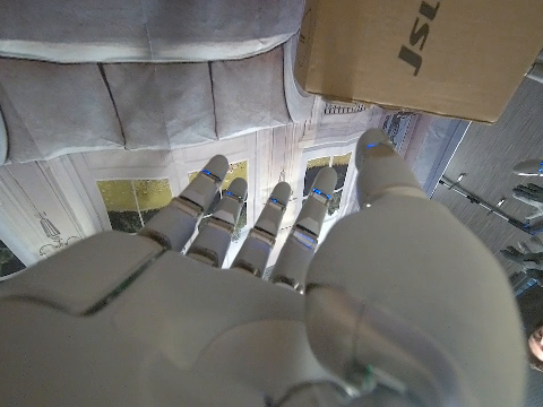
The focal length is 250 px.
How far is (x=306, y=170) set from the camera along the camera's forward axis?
2.450 ft

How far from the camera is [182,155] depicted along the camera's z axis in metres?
0.547

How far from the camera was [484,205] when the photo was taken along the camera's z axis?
1712mm

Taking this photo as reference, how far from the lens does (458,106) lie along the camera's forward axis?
0.598 feet

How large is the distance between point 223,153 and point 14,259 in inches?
19.38

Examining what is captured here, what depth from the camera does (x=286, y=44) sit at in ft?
1.742

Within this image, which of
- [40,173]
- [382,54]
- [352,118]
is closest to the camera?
[382,54]

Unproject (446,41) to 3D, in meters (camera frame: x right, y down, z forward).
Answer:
(0.112, -0.096, 0.161)

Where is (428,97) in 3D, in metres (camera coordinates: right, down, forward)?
(0.113, -0.070, 0.180)

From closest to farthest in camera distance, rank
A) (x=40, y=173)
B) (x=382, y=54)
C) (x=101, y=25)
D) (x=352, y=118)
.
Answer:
(x=382, y=54), (x=101, y=25), (x=40, y=173), (x=352, y=118)

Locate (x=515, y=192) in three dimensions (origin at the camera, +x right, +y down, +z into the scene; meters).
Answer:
(1.186, -0.047, 1.196)

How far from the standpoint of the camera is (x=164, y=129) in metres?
0.511

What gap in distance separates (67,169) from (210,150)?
282 mm

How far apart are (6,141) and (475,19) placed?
64.2 cm

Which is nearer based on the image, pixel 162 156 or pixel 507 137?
pixel 162 156

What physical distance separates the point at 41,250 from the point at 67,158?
0.728ft

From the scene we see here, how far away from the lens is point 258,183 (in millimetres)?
698

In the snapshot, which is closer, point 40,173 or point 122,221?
point 40,173

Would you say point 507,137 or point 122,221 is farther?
point 507,137

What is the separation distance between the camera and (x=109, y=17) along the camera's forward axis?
418mm

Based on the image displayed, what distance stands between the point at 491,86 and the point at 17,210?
29.05 inches

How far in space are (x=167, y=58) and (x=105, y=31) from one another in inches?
3.76

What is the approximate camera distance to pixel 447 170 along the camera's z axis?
1.930 meters
